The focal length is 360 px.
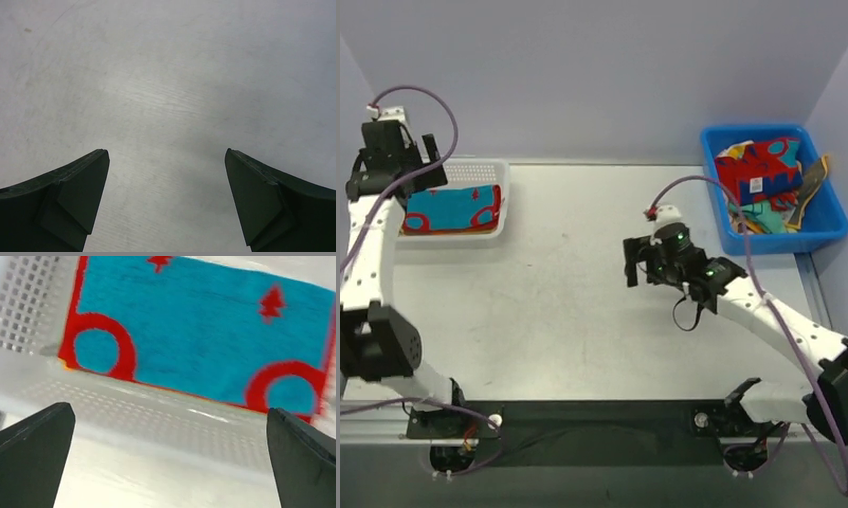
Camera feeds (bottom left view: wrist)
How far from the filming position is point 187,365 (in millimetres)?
352

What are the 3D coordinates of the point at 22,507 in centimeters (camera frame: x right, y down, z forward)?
(-4.3, 3.7, 10.8)

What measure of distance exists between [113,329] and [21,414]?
0.12 meters

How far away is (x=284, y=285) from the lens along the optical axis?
0.35 m

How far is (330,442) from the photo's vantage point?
10.1 cm

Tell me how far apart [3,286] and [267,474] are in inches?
12.01

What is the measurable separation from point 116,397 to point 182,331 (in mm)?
107

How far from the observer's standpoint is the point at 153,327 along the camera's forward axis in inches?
13.99

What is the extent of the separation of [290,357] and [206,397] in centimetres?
9.0

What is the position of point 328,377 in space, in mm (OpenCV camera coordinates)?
(150, -4, 331)

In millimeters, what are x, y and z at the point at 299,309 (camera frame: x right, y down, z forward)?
(128, -70, 344)

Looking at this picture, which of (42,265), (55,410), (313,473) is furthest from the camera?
(42,265)

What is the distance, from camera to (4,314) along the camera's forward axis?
14.02 inches

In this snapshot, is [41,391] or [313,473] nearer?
[313,473]

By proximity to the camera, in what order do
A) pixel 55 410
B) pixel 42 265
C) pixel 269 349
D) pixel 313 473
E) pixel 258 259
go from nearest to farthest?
pixel 313 473 < pixel 55 410 < pixel 269 349 < pixel 42 265 < pixel 258 259

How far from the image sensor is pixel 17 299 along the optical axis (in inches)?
14.51

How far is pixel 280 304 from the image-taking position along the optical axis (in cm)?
34.6

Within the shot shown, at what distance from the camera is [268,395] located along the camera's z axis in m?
0.34

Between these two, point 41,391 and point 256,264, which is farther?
point 256,264

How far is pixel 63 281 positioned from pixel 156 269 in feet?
0.43

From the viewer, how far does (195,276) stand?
0.36 m

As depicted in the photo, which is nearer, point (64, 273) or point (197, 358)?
point (197, 358)

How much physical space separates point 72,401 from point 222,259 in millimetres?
241
